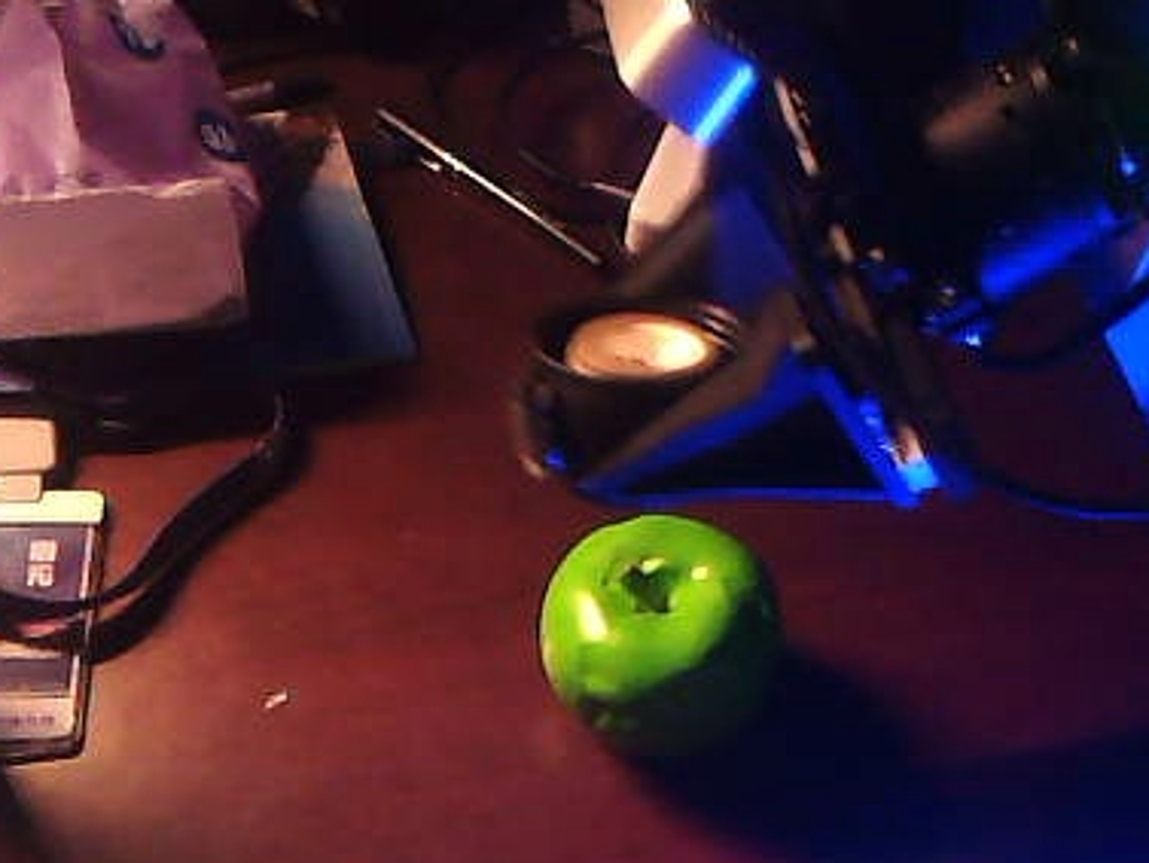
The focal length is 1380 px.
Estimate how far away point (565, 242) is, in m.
0.628
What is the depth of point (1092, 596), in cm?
56.2
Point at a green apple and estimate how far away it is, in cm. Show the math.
Position in the image: (659, 608)
Endpoints: (540, 635), (778, 635)
Apparent size = 778 − 540 = 238 px
Actual size ≈ 7.8 cm
Depth = focal length × actual size / apparent size = 1380 × 7.8 / 238 = 45.2 cm
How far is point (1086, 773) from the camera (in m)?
0.514
